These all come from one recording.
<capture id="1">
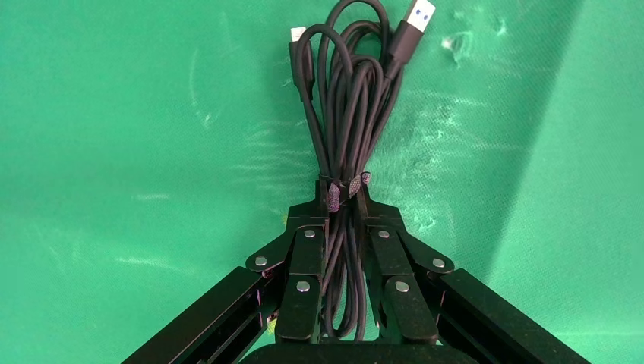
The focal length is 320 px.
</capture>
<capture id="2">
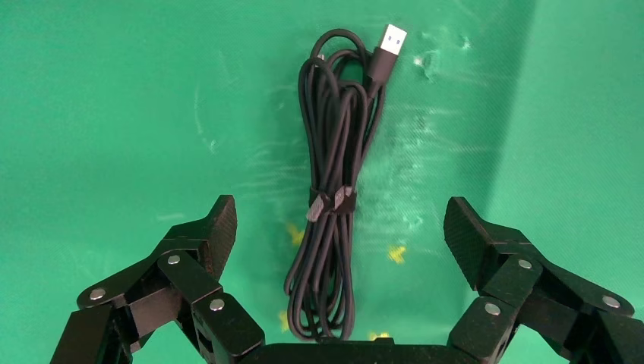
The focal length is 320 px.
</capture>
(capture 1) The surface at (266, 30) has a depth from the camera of 15.9 centimetres.
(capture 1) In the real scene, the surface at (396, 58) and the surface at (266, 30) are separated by 6.6 centimetres, point to point.
